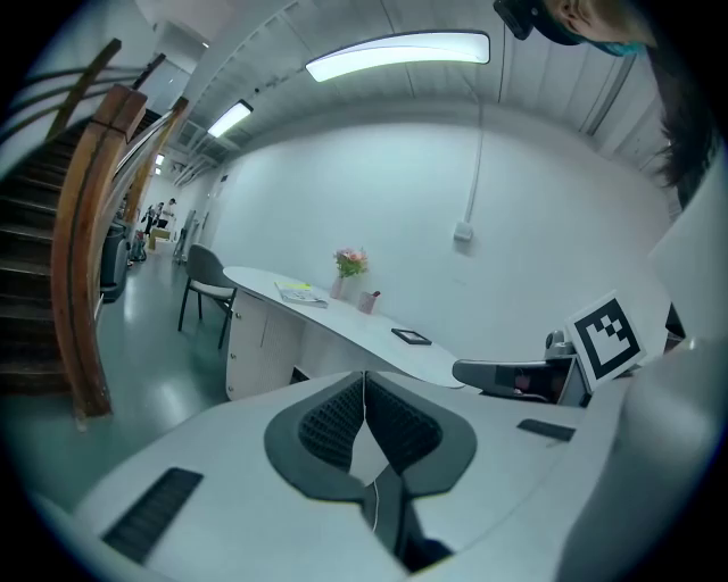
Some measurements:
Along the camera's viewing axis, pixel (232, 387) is 30 inches out.
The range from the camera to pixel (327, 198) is 50 inches.
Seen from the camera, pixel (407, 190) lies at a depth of 40 inches.
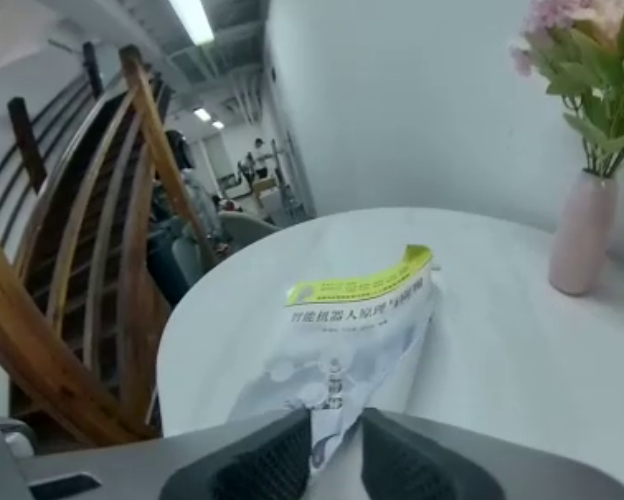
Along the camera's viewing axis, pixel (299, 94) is 75 inches out.
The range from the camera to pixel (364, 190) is 46 inches.
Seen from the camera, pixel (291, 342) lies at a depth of 9 inches.
